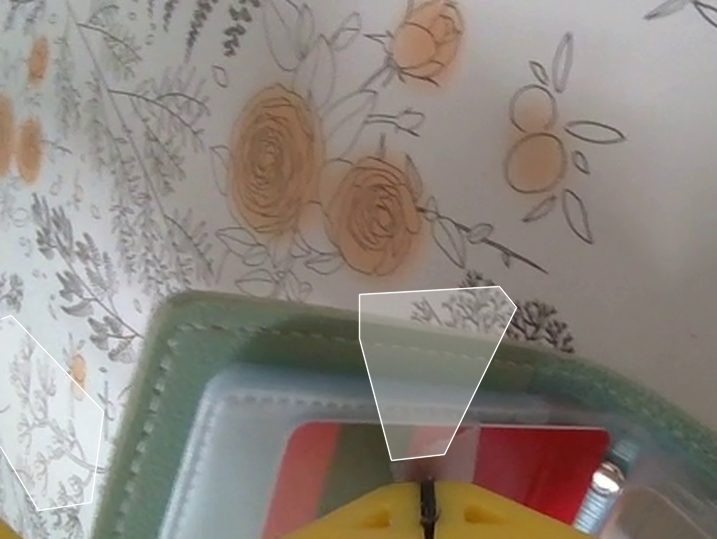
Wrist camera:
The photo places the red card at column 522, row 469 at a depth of 102 millimetres.
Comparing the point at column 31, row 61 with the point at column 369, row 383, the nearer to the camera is the point at column 369, row 383.
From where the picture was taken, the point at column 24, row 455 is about 308 millimetres away.
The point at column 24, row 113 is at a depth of 305 millimetres.
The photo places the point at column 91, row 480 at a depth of 257 millimetres.
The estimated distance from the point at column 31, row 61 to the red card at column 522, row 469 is 288 millimetres.
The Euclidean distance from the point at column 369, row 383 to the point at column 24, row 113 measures 277 millimetres.
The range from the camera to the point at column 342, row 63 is 156 millimetres.
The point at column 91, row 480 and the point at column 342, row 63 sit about 190 millimetres from each other.
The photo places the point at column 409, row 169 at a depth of 141 millimetres.
